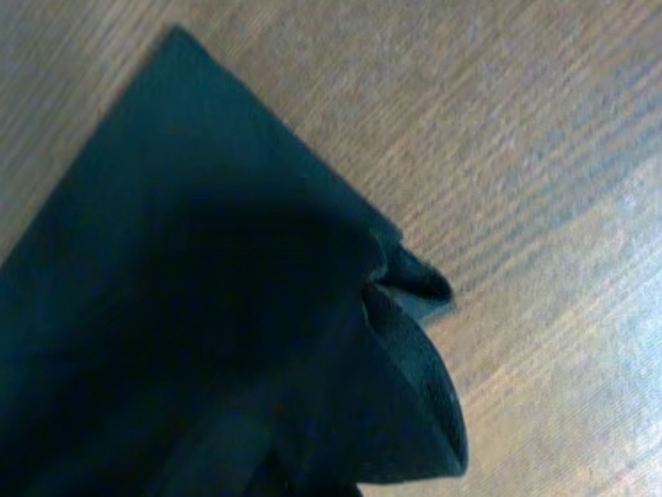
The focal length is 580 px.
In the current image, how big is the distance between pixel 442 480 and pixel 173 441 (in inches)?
4.55

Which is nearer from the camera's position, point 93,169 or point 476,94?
point 476,94

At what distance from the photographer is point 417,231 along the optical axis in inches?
8.50

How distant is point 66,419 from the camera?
25.7cm

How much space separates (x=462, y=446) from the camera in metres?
0.219

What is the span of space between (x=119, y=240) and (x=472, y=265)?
0.479 ft

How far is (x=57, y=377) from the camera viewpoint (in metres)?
0.256

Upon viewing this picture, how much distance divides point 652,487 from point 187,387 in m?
0.181

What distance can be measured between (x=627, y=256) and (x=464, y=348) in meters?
0.064

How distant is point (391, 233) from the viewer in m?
0.218

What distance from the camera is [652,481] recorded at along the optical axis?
0.205 metres

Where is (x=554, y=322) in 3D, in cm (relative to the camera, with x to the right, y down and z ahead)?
(7.9, 2.6, 20.8)

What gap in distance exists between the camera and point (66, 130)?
246 mm

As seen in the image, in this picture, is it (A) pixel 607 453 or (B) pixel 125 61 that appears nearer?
(A) pixel 607 453

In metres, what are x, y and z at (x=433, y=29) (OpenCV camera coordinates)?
(0.036, -0.078, 0.209)

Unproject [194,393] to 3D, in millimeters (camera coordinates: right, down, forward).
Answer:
(-59, 62, 242)

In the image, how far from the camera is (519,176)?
0.679 feet

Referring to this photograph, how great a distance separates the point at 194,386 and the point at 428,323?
0.337 ft

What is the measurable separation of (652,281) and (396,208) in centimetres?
9.0

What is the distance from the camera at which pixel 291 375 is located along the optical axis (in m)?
0.231
